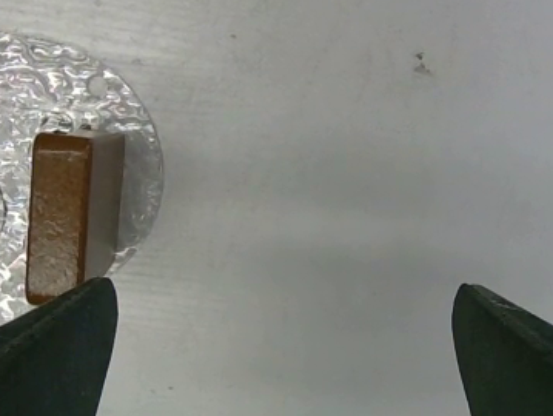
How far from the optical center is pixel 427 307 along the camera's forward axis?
307 millimetres

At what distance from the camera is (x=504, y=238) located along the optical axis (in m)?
0.305

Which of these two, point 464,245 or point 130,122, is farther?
point 464,245

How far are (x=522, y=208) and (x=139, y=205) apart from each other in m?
0.190

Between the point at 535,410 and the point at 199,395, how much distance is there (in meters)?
0.229

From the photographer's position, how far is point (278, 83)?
0.929ft

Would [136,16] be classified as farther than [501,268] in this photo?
No

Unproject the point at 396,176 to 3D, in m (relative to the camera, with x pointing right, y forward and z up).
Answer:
(0.059, 0.295, 0.015)

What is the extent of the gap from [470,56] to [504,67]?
18 mm

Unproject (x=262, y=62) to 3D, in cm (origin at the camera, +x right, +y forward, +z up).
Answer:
(-0.6, 28.1, 6.7)

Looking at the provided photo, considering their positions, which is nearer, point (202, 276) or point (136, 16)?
point (136, 16)

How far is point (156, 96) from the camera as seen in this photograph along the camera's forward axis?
0.279 meters

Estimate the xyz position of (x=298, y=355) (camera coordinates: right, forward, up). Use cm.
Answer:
(1.1, 30.4, -7.4)

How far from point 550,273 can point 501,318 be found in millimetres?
221

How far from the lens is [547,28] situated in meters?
0.291

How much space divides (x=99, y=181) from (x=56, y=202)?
0.070ft

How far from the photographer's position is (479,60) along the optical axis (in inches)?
11.43

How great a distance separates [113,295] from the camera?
0.496 ft

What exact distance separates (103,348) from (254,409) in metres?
0.182

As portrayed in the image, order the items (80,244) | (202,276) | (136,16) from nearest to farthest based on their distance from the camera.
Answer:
1. (80,244)
2. (136,16)
3. (202,276)

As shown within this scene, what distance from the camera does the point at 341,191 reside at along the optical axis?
11.56 inches

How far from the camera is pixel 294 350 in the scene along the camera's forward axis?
304 millimetres

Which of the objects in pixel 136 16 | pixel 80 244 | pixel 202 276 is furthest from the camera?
pixel 202 276
